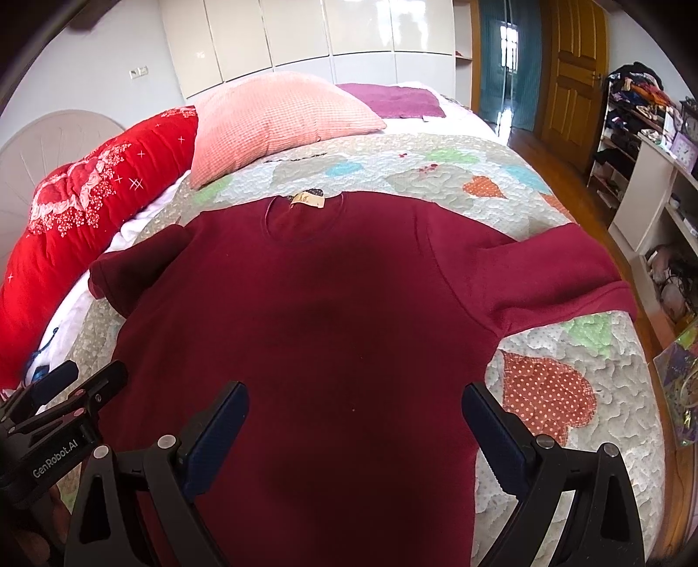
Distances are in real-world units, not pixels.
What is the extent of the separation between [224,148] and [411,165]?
342 millimetres

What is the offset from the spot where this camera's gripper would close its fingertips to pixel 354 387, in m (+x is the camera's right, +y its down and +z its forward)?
(0.001, 0.015, 0.043)

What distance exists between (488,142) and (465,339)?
1.584 feet

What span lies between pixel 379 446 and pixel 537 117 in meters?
3.241

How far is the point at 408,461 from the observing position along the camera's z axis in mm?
139

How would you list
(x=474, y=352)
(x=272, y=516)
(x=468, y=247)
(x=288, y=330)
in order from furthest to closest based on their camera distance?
(x=468, y=247)
(x=288, y=330)
(x=474, y=352)
(x=272, y=516)

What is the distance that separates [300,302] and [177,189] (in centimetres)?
45.6

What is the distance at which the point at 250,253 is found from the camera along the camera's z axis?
0.261 metres

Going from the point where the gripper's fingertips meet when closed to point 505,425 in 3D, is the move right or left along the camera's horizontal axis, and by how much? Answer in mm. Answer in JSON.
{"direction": "right", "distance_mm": 51}

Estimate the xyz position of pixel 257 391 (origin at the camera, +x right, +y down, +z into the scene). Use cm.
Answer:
(-6.6, 5.8, 17.4)

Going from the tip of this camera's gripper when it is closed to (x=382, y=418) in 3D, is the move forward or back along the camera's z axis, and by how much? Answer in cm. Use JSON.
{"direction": "forward", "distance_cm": 2.8}

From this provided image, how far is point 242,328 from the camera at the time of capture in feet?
0.673

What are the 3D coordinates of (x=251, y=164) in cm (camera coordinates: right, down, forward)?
(-19.3, -27.9, 44.5)

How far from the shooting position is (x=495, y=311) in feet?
0.615

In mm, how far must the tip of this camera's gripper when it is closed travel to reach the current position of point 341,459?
56

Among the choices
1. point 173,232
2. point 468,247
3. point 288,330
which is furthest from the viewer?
point 173,232

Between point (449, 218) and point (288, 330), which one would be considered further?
point (449, 218)

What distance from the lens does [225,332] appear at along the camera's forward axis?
205mm

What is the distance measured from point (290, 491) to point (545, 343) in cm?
21.3

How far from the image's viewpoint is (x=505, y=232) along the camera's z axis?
0.253 meters

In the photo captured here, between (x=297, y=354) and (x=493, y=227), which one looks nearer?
(x=297, y=354)

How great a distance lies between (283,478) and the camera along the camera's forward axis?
0.449 ft

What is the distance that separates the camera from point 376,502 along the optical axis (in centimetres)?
12.5

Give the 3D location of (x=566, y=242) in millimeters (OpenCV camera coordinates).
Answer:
(212, -65, 196)

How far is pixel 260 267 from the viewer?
9.63 inches

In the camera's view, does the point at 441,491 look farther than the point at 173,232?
No

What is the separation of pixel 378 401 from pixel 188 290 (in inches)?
8.33
